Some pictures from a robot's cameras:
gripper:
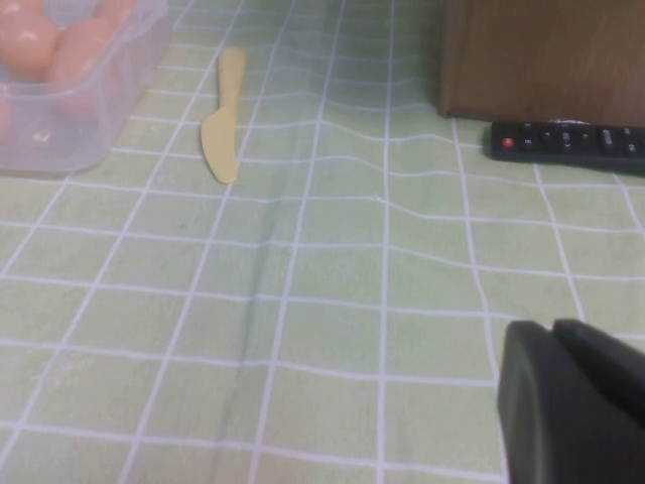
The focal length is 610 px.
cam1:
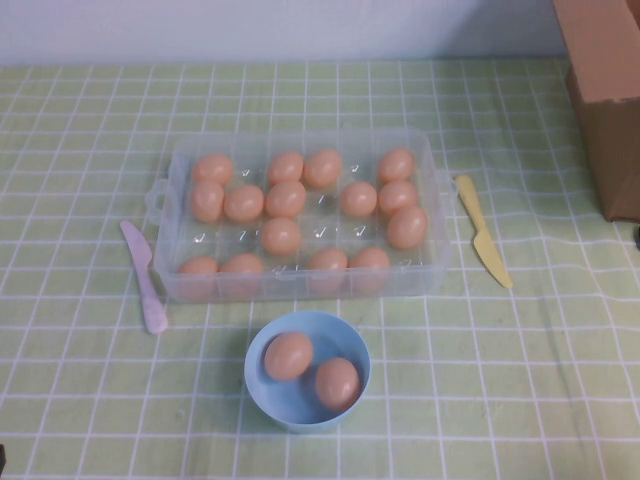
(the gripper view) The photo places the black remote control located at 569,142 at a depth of 15 inches.
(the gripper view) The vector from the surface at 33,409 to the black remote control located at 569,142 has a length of 13 inches.
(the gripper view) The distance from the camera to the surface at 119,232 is 13 inches.
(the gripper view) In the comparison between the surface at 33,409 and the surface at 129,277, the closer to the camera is the surface at 33,409.
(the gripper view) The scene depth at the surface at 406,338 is 11 inches.
